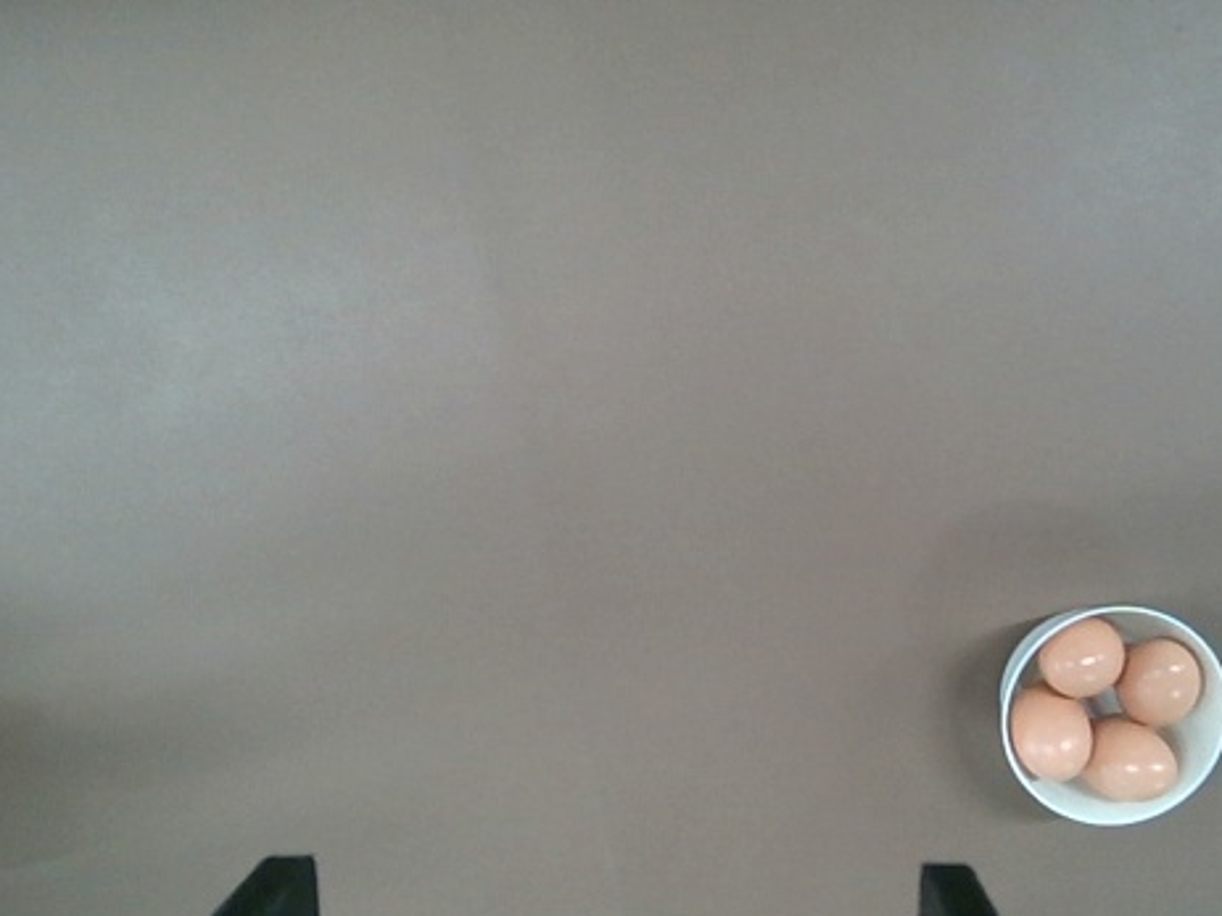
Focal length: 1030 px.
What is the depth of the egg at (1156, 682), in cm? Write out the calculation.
Real size ≈ 4.2 cm
Opposite edges: (1117, 682), (1202, 682)
Size in pixels = 1202 - 1117 = 85 px
Depth = focal length × real size / size in pixels = 1030 × 4.2 / 85 = 50.9 cm
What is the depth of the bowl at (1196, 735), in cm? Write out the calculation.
Real size ≈ 11.5 cm
Opposite edges: (1115, 605), (1115, 824)
Size in pixels = 824 - 605 = 219 px
Depth = focal length × real size / size in pixels = 1030 × 11.5 / 219 = 54.1 cm
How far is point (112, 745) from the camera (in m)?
0.589
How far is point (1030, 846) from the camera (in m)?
0.583
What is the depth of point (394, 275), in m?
0.547
